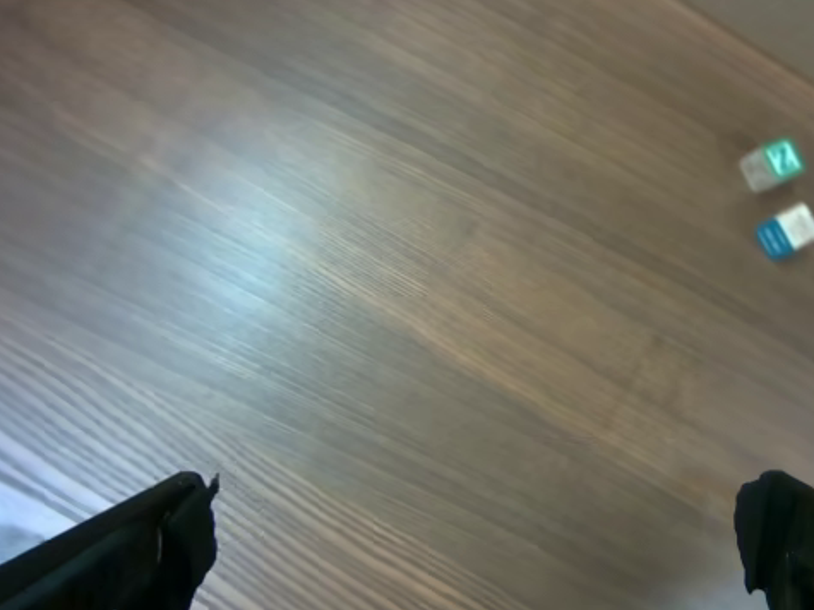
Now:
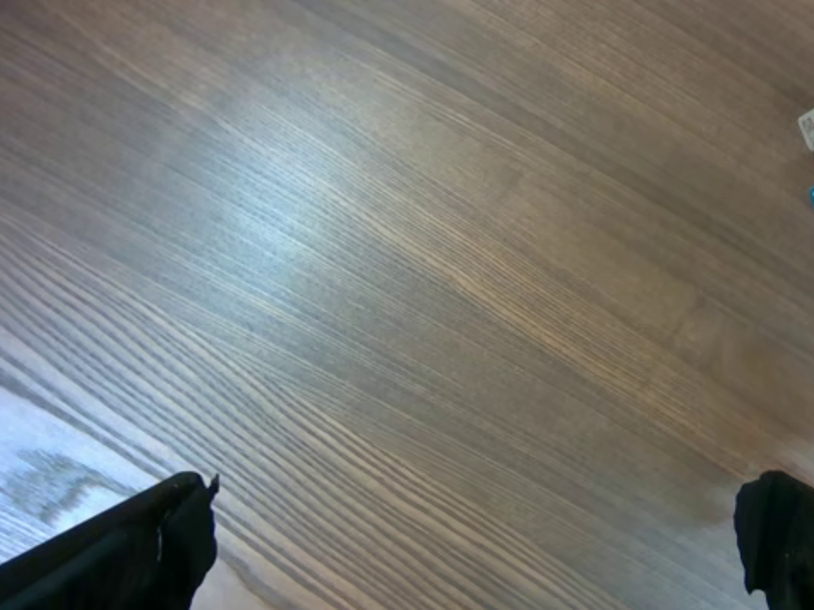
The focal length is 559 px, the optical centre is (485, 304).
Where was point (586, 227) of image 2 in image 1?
[542, 272]
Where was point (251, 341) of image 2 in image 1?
[210, 399]
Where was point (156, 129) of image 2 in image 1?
[115, 192]
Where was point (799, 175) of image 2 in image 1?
[744, 215]
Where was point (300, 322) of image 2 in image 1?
[260, 378]
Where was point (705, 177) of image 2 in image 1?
[654, 220]
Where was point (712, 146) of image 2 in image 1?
[659, 190]
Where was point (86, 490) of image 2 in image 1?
hidden
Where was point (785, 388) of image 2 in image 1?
[743, 421]
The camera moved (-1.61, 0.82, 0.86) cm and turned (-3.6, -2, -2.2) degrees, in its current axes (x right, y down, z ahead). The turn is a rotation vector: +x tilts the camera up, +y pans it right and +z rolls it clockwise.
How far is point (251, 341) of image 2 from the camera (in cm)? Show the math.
Same point in image 1: (210, 399)
Lens distortion: small
With the camera's turn undone = (210, 399) rotated by (3.6, 2, 2.2) degrees = (233, 352)
Disparity in x = 233 - 251 = -18 px
Pixels from centre = 233 - 485 = -252 px
Depth = (focal length × move right - pixels from centre × move ahead) / disparity = (559 × (-1.61) - (-252) × 0.86) / (-18) = (-899.99 - (-216.72)) / (-18) = -683.27 / (-18) = 38.0 cm
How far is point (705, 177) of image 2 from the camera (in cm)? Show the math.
Same point in image 1: (654, 220)
Lens distortion: small
With the camera's turn undone = (654, 220) rotated by (3.6, 2, 2.2) degrees = (681, 190)
Disparity in x = 681 - 705 = -24 px
Pixels from centre = 681 - 485 = 196 px
Depth = (focal length × move right - pixels from centre × move ahead) / disparity = (559 × (-1.61) - 196 × 0.86) / (-24) = (-899.99 - 168.56) / (-24) = -1068.55 / (-24) = 44.5 cm
